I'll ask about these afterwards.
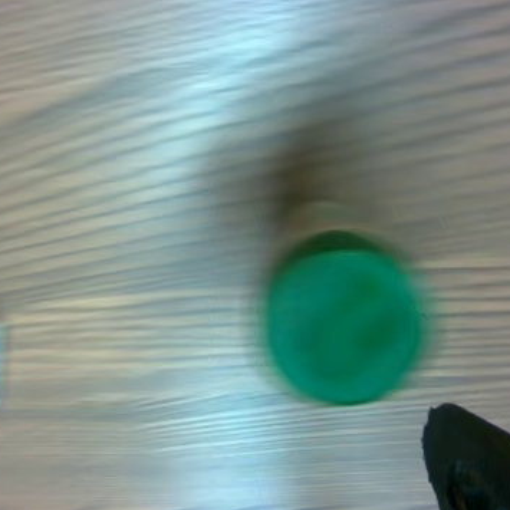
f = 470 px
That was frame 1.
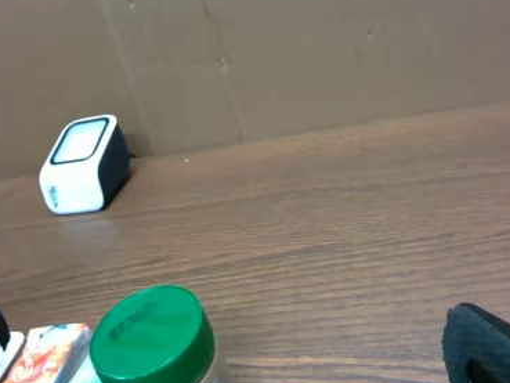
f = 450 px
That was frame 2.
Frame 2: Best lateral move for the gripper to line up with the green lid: left.
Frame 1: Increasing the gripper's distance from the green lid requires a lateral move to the left.
